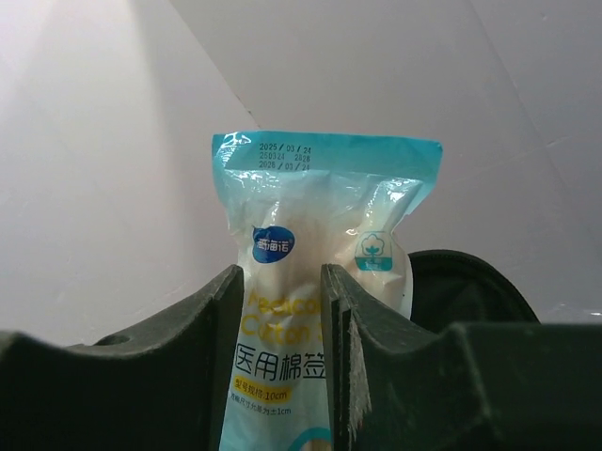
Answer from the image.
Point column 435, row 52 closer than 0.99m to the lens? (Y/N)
Y.

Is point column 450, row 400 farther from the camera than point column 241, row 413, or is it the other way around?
I think point column 241, row 413.

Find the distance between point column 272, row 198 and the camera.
Point column 272, row 198 sits about 0.149m away.

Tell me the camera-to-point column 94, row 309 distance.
It's 0.537m away.

